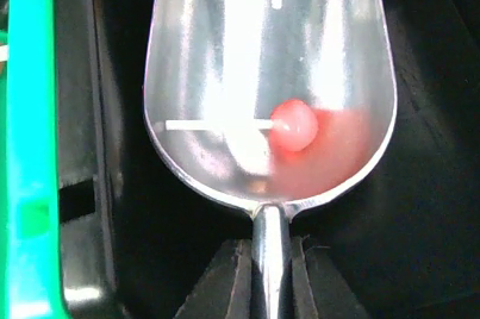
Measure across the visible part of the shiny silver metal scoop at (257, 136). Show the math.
Physical size ≈ 5.1 cm
Opposite edges: (150, 136), (390, 136)
Apparent size = 390 - 150 = 240 px
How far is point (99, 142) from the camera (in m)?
0.084
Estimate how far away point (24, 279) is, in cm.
7.5
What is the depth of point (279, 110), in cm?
11.2
